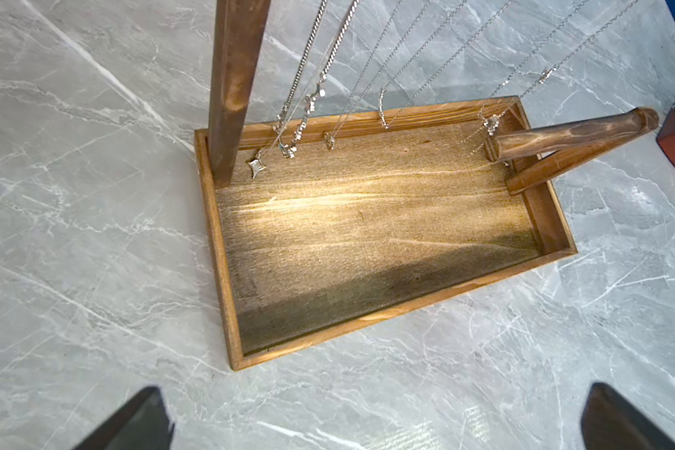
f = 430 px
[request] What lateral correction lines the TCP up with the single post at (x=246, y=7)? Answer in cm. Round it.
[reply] left 5 cm
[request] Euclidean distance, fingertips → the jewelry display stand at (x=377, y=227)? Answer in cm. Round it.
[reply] 26 cm
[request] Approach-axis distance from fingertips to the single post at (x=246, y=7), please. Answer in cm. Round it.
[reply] 10 cm
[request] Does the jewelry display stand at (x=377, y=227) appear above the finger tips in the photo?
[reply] yes
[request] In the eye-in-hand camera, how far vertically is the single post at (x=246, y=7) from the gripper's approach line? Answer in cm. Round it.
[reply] up 7 cm
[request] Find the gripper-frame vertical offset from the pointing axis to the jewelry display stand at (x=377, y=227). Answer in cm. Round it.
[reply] down 12 cm
